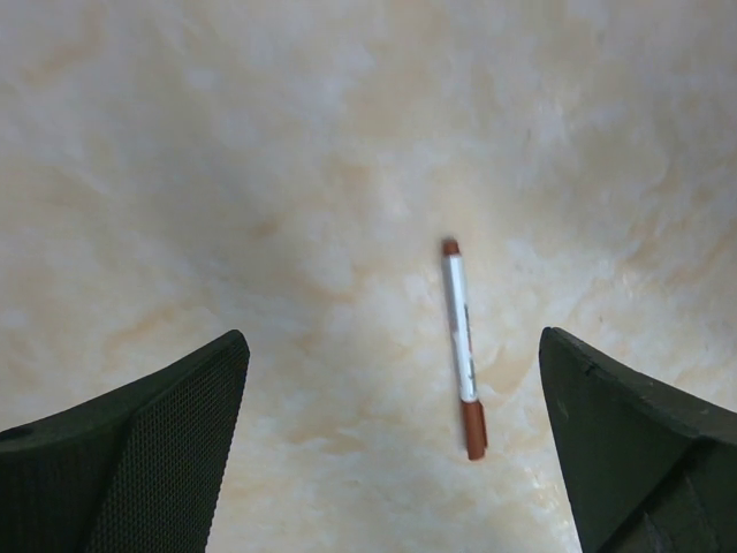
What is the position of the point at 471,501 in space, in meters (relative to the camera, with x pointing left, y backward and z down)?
(-0.070, -0.334, 0.153)

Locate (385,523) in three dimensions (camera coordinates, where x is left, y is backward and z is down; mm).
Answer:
(-12, -335, 167)

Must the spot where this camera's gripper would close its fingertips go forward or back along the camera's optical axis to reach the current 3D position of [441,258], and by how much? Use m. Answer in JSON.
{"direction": "forward", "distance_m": 0.144}

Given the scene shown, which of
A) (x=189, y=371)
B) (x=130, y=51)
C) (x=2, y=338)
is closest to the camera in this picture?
(x=189, y=371)

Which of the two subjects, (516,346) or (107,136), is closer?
(107,136)

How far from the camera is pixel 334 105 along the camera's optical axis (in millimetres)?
271

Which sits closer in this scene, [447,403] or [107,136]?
[107,136]

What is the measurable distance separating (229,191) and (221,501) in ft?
0.656

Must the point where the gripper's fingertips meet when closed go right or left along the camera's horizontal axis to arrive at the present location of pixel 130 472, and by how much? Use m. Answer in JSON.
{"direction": "left", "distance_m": 0.048}

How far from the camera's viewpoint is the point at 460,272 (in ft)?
0.958

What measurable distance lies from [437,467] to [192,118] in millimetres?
259

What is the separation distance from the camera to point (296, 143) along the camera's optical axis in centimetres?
27.5

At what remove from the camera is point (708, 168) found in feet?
0.933

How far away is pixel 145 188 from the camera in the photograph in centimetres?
27.9

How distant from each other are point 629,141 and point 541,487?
9.12 inches

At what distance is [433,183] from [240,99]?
0.376 ft

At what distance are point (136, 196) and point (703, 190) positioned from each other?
0.330 metres

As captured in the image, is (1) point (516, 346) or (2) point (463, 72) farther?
(1) point (516, 346)

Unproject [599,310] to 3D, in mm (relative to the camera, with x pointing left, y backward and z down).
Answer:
(-145, -303, 21)

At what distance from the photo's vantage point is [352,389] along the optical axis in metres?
0.311

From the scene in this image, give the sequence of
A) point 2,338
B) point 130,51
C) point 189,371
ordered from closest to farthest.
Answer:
1. point 189,371
2. point 130,51
3. point 2,338

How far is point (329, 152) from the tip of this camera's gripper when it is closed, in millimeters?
158

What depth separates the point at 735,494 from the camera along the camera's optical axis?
2.37 inches

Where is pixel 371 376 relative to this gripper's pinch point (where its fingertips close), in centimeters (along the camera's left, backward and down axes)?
(0.6, -16.0, 4.2)

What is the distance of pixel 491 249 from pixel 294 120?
13.4 cm

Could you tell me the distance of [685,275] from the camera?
300 millimetres

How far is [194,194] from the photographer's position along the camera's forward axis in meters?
0.280
